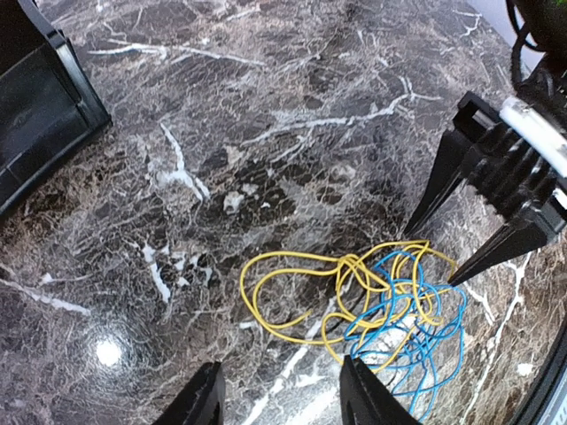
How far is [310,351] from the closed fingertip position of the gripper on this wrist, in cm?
10.2

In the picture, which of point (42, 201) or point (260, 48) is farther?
point (260, 48)

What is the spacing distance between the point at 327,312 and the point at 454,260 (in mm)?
126

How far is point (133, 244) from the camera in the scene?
0.184 m

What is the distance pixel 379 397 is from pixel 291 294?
0.130 metres

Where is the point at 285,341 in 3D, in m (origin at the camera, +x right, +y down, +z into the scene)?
(0.006, 0.082, 0.185)

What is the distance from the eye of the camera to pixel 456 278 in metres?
0.174

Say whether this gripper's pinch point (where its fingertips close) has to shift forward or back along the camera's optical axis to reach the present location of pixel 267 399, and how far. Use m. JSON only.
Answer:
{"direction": "forward", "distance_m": 0.078}

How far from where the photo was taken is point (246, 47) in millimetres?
252

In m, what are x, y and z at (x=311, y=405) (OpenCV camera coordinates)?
(0.023, 0.128, 0.174)

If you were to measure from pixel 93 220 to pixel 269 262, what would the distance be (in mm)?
125

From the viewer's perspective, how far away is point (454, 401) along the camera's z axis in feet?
0.623

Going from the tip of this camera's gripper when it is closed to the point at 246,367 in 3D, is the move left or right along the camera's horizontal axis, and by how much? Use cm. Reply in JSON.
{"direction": "left", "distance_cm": 2.1}

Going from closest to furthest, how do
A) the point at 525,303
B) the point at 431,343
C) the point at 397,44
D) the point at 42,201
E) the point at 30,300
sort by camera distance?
the point at 30,300 → the point at 42,201 → the point at 431,343 → the point at 525,303 → the point at 397,44

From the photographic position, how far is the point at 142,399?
0.510 feet

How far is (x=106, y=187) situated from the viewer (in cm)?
19.1

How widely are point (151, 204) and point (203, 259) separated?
2.07 inches

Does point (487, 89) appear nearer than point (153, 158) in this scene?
No

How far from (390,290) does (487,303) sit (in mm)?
114

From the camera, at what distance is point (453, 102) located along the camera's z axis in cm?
28.9

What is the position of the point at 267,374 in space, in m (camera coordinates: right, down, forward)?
(-0.005, 0.103, 0.176)

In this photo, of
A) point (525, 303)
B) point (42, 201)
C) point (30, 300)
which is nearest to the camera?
point (30, 300)

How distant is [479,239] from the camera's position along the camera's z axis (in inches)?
9.44

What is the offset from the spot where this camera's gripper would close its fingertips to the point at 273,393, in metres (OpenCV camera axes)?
(-0.004, 0.062, 0.080)

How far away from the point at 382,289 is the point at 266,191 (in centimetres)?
10.8

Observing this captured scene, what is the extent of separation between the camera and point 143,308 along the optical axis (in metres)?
0.174

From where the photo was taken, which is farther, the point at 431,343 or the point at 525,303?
the point at 525,303
